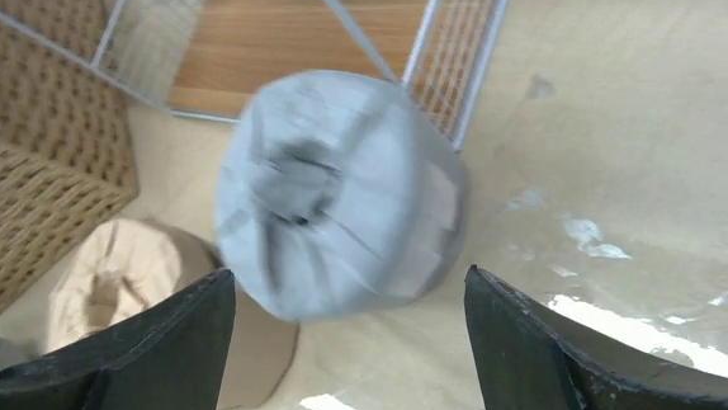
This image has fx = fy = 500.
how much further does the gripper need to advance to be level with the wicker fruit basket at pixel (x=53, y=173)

~20.8 cm

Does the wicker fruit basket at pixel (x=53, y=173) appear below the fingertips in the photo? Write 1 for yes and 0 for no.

0

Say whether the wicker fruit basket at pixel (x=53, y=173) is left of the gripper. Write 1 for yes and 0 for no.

1

